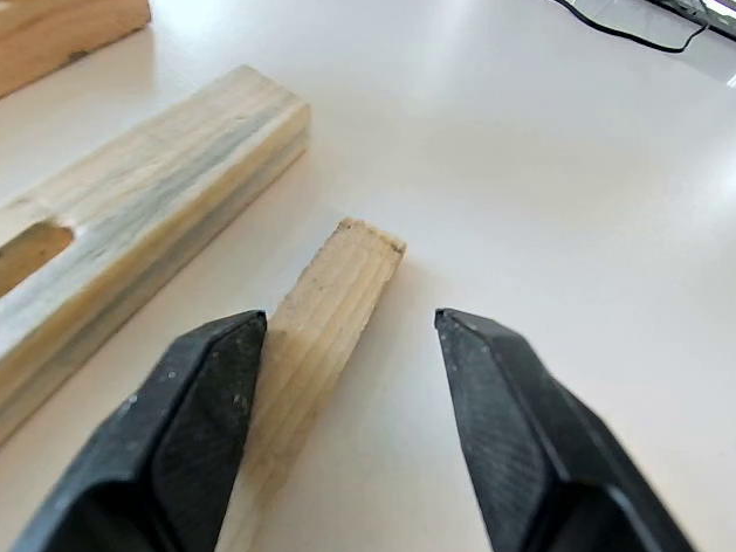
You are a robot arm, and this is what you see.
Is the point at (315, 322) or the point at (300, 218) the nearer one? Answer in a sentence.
Of the point at (315, 322) and the point at (300, 218), the shallower in depth is the point at (315, 322).
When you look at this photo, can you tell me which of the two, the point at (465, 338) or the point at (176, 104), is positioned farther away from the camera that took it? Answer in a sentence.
Between the point at (465, 338) and the point at (176, 104), the more distant from the lens is the point at (176, 104).
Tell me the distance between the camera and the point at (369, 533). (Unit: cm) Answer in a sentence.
In camera coordinates, the point at (369, 533) has a depth of 8.3 centimetres.
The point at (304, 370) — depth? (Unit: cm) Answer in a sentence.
The range from the camera to the point at (304, 370) is 9.4 centimetres.
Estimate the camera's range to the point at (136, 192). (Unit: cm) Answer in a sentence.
In this image, the depth of the point at (136, 192) is roughly 10.6 centimetres.
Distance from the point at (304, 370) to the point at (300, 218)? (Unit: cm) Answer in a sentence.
Measured in 3D, the distance from the point at (300, 218) to the point at (304, 370) is 6.6 centimetres.
